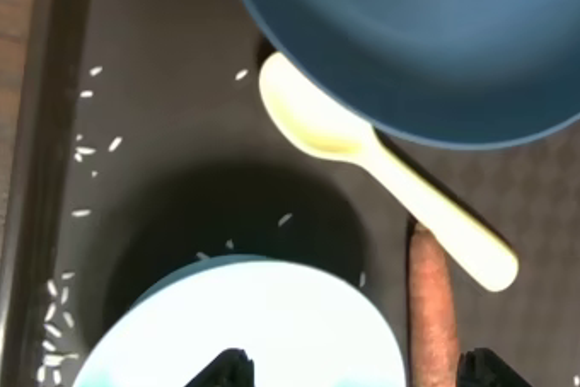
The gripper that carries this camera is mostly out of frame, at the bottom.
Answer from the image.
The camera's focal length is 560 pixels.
the black tray at column 202, row 181 forward offset from the fingertips along the tool axis = 124 millimeters
distance from fingertips to the yellow spoon at column 323, row 128 = 139 millimeters
the black tray at column 202, row 181 left-right relation to gripper = left
